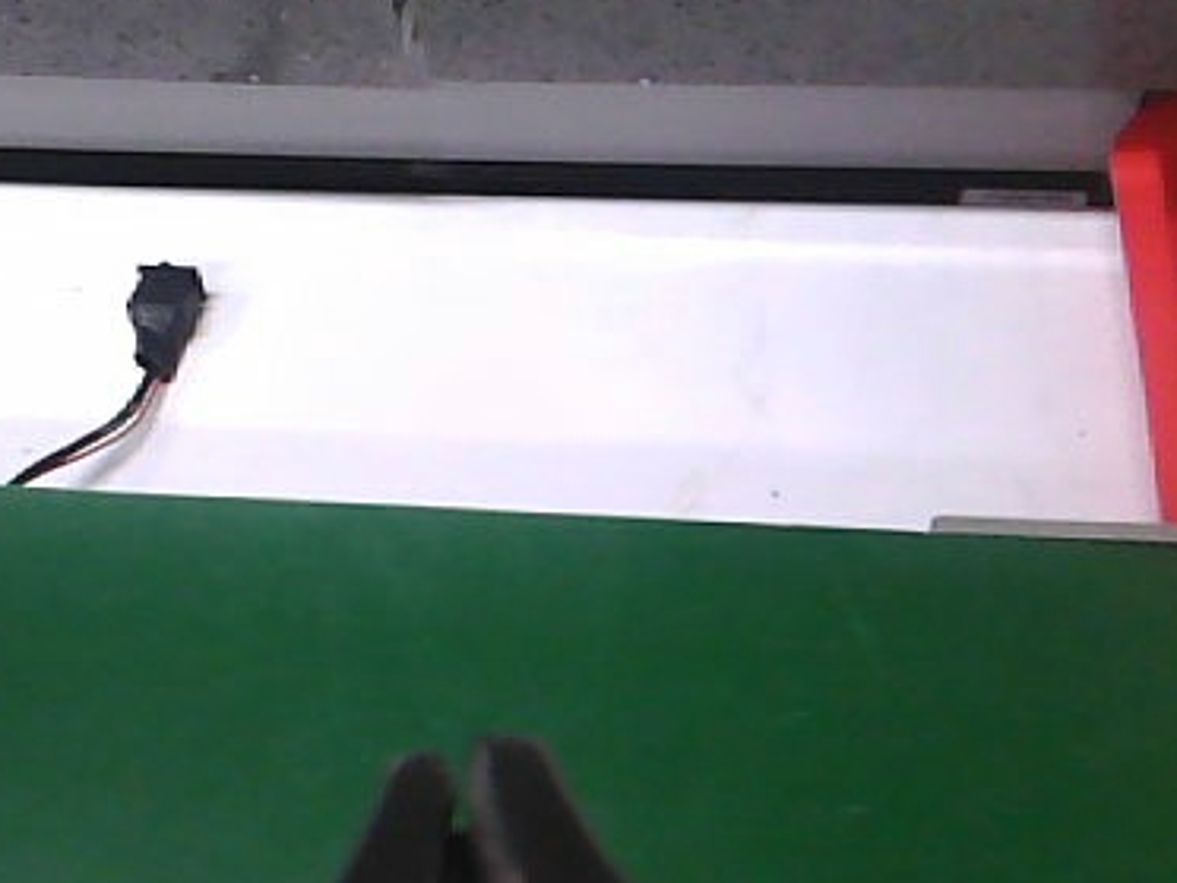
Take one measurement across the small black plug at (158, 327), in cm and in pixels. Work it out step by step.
Actual span: about 3.7 cm
Opposite edges: (145, 368), (179, 266)
Span in pixels = sqrt((179 - 145)^2 + (368 - 266)^2) = 108 px
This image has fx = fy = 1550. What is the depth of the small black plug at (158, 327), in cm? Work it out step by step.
Distance = focal length * actual span / span in pixels = 1550 * 3.7 / 108 = 53.1 cm
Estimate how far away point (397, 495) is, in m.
0.464
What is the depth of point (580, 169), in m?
0.539
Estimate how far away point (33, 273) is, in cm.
53.9
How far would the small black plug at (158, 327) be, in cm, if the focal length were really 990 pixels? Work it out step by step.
Distance = focal length * actual span / span in pixels = 990 * 3.7 / 108 = 33.9 cm
